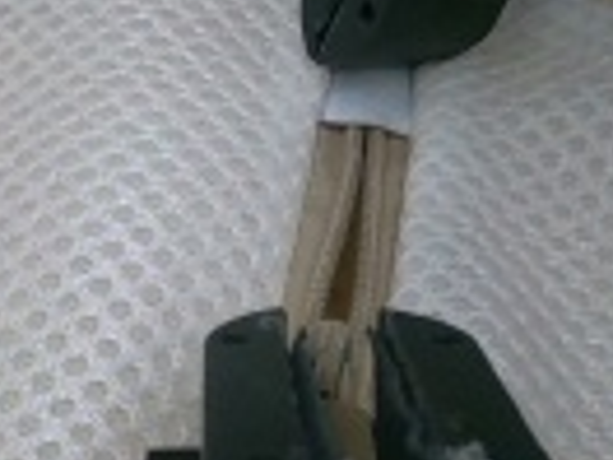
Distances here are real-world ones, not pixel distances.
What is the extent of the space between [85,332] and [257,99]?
41mm

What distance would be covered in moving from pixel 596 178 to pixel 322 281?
0.138 feet

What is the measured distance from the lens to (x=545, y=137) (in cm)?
14.1

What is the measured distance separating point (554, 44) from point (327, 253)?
4.9cm

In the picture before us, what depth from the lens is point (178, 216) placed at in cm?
13.4

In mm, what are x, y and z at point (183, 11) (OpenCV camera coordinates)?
(-18, -32, 150)

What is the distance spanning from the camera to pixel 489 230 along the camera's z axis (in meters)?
0.133

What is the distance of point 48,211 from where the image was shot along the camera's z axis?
0.135 metres

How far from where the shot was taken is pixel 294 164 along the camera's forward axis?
0.456ft

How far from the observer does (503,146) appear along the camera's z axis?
5.54 inches

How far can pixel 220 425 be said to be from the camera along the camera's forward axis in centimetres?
8.0

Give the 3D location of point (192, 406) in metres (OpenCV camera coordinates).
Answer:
(-0.012, 0.019, 0.107)

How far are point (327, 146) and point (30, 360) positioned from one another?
5.0cm

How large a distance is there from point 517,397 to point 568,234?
0.032m

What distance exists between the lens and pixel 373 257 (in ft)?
0.420

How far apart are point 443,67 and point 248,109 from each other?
29 millimetres

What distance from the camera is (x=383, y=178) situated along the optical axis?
0.141m

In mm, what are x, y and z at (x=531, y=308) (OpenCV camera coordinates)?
(28, 10, 125)
